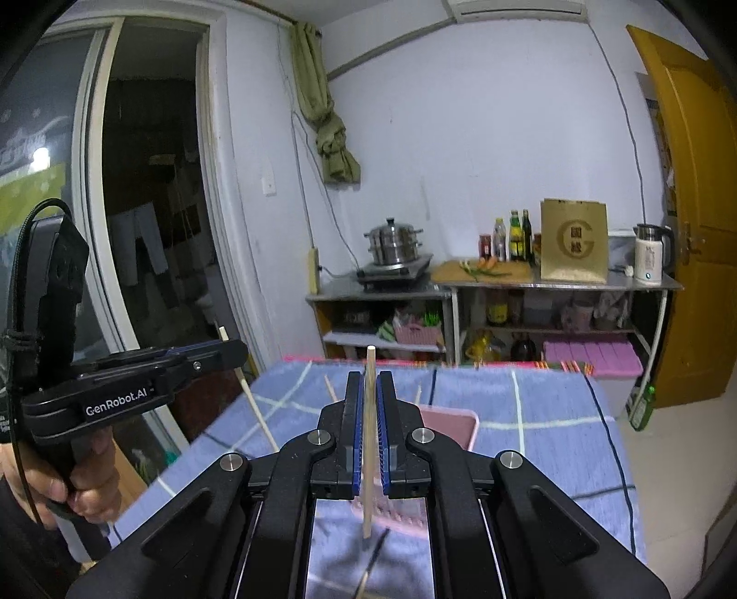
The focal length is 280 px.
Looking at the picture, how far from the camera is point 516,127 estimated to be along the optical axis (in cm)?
110.1

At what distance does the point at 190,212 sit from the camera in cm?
249.7

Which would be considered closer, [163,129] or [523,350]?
[523,350]

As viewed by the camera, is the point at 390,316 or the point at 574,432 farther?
the point at 390,316

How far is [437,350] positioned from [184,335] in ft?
10.39

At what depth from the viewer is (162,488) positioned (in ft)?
1.11

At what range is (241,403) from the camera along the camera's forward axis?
0.59 m

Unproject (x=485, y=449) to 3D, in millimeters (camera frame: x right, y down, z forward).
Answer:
(183, 215, 369)

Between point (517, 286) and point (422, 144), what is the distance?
0.95 meters

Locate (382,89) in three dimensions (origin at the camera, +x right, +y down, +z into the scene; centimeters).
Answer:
(9.5, -130.8, 131.2)

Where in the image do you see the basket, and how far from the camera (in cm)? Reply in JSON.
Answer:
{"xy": [454, 424], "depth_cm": 29.1}

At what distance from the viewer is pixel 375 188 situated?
1597 millimetres

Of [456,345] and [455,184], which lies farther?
[455,184]

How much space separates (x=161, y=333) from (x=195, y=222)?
139.7 cm

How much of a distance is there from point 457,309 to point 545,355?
52.0cm

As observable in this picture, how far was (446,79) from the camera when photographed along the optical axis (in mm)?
1139

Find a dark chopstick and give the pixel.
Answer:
(362, 585)

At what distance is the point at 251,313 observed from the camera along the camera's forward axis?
4.080 feet

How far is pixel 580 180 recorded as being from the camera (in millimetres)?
1038
